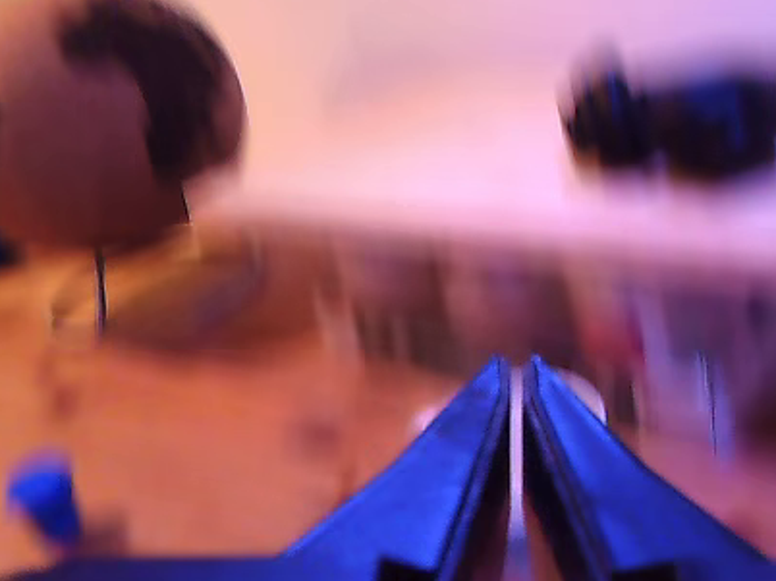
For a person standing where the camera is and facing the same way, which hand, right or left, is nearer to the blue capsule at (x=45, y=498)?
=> left
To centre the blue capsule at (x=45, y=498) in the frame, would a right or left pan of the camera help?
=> left
